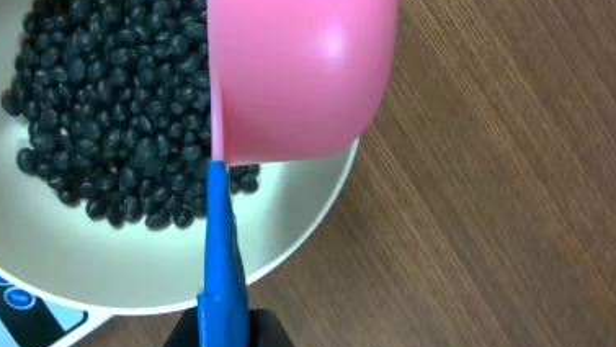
Q1. Using depth, how far is the surface at (25, 308) from the surface at (177, 90)?
(A) 619 millimetres
(B) 136 millimetres
(C) 225 millimetres
(D) 374 millimetres
A1. B

Q2. Using depth, how far is the surface at (54, 321) from the surface at (469, 288)?
(A) 350 millimetres
(B) 228 millimetres
(C) 149 millimetres
(D) 97 millimetres
A2. B

Q3. Using depth, how far is the surface at (456, 220) from the surface at (108, 67)?
(A) 211 millimetres
(B) 413 millimetres
A3. A

Q4. Give me the depth of the surface at (177, 90).
(A) 319 millimetres
(B) 223 millimetres
(C) 155 millimetres
(D) 459 millimetres
A4. B

Q5. The surface at (108, 67) or the surface at (54, 321), farther from camera?
(A) the surface at (108, 67)
(B) the surface at (54, 321)
A5. B

Q6. 160 millimetres — is the surface at (147, 66) closer than that to the camera?
(A) Yes
(B) No
A6. B

